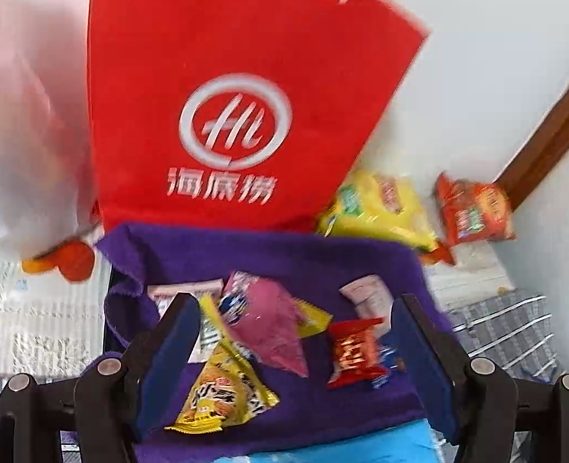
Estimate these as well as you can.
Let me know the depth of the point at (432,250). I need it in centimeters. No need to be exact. 47
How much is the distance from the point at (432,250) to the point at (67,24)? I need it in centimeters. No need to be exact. 53
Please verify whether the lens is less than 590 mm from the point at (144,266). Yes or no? Yes
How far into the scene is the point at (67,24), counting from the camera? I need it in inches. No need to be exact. 8
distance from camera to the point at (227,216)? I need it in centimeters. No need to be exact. 32
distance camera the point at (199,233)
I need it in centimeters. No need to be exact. 32
